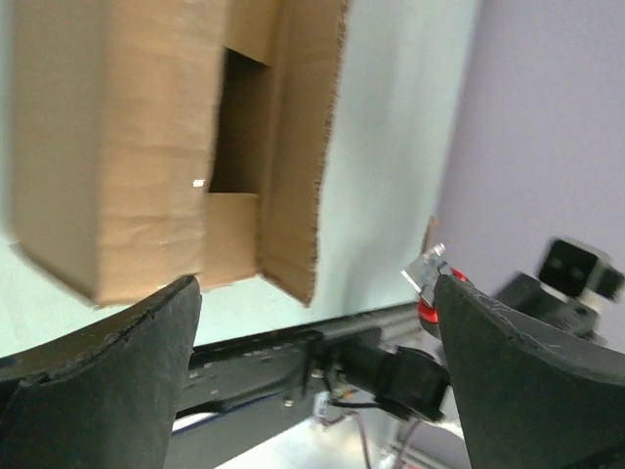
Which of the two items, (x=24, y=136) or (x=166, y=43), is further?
(x=24, y=136)

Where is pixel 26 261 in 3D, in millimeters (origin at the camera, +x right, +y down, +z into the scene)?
(-175, 17, 261)

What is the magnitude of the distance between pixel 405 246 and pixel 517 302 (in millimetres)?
418

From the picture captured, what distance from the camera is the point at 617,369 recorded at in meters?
0.066

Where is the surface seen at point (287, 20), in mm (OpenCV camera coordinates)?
(-13, -114, 224)

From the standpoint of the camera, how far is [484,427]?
0.334 ft

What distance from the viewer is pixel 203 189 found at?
201 millimetres

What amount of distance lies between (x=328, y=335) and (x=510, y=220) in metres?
0.435

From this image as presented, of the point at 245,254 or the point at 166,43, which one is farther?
the point at 245,254

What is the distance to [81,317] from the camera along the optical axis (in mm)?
294

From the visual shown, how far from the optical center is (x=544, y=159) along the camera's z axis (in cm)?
73.7

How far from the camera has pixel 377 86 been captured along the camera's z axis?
543 mm

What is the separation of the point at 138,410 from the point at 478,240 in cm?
79.0

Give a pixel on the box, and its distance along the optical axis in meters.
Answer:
(132, 147), 0.171 meters

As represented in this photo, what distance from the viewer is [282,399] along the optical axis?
1.666ft

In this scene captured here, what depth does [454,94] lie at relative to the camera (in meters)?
0.759

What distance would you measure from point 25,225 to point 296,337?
1.120ft

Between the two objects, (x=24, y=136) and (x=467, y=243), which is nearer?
(x=24, y=136)
